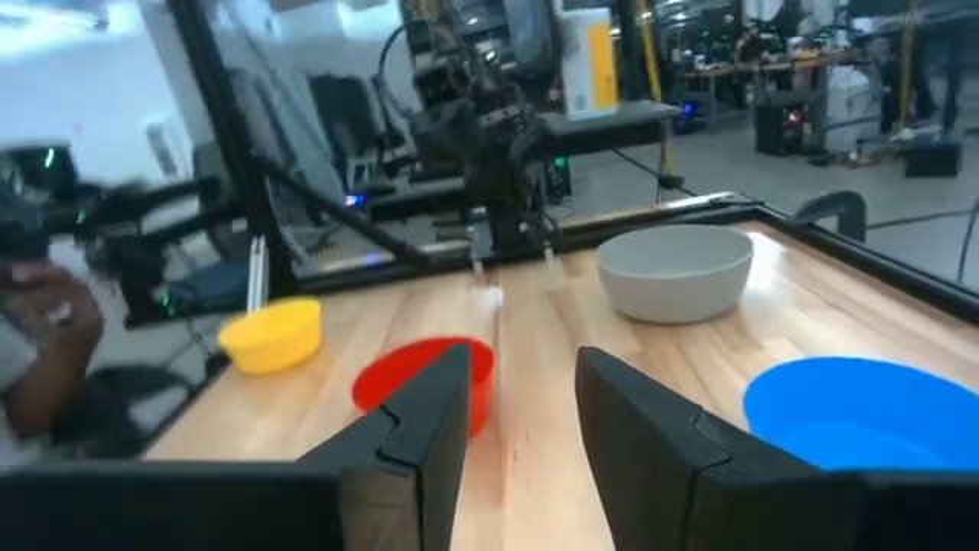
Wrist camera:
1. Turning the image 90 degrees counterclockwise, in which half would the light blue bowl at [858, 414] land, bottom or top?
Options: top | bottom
top
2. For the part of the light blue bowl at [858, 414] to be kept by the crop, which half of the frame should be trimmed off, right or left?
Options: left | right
left
